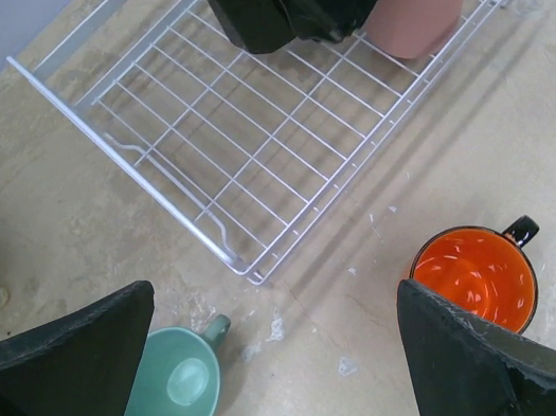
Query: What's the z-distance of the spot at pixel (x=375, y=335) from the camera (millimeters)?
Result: 361 millimeters
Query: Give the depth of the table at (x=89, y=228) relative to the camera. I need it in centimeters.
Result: 43.3 centimeters
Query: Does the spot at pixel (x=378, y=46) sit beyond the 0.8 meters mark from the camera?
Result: No
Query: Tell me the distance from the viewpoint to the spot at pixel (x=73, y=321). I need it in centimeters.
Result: 10.4 centimeters
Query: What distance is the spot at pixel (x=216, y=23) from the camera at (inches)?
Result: 19.1 inches
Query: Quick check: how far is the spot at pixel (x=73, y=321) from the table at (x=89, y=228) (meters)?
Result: 0.359 meters
